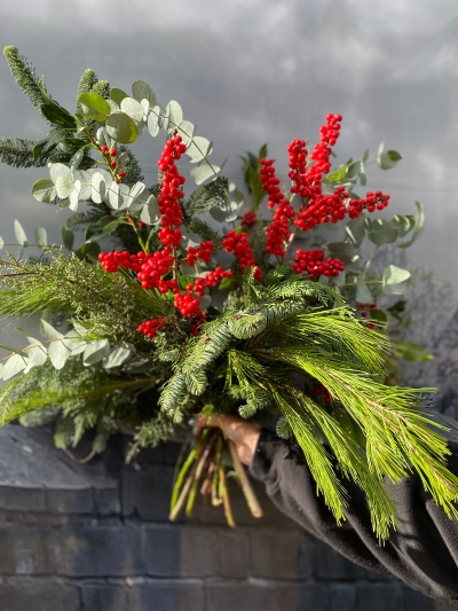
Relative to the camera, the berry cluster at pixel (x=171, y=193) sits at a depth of 102 centimeters.
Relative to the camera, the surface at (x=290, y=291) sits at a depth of 101 centimeters.
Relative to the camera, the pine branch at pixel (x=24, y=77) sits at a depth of 105 centimeters.
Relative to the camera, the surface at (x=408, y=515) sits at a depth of 106 centimeters.
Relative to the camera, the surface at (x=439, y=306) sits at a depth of 143 centimeters.
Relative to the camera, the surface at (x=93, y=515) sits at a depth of 145 centimeters.
